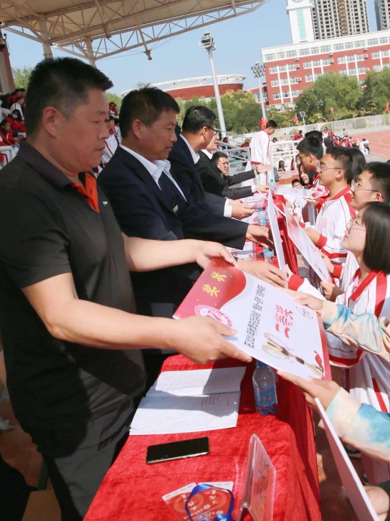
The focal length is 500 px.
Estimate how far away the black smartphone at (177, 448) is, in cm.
148.4
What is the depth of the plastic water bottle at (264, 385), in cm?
163.5
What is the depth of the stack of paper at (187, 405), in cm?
172.5
